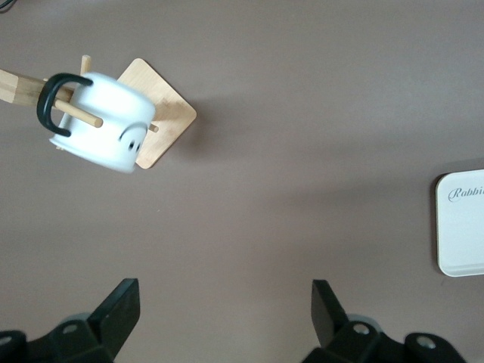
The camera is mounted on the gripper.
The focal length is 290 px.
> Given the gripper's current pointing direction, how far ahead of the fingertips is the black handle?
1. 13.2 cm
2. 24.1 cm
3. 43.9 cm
1. 13.2 cm
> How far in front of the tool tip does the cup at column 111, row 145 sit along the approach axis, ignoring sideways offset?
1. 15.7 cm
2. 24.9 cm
1. 15.7 cm
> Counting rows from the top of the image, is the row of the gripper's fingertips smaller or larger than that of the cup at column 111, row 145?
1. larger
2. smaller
1. larger
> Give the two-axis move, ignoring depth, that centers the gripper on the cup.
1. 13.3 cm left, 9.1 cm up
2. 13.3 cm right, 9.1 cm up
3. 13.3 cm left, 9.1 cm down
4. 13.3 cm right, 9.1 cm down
1. 13.3 cm left, 9.1 cm up
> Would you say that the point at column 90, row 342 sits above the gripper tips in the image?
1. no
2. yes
1. no
